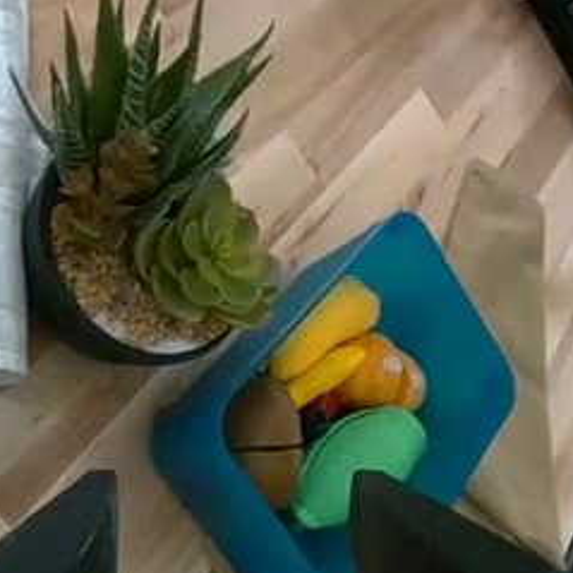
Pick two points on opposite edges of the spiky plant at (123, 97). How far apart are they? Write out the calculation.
Real span ≈ 6.8 cm
Edge pixels: (65, 51), (215, 171)
Apparent span = √((215 − 65)² + (171 − 51)²) = 192 px
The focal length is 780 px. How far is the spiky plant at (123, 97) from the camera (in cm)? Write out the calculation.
Distance = focal length × real span ÷ apparent span = 780 × 6.8 ÷ 192 = 27.6 cm
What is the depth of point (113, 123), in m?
0.29
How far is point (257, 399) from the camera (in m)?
0.35
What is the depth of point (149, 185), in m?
0.27
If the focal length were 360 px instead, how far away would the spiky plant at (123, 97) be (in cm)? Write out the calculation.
Distance = focal length × real span ÷ apparent span = 360 × 6.8 ÷ 192 = 12.8 cm
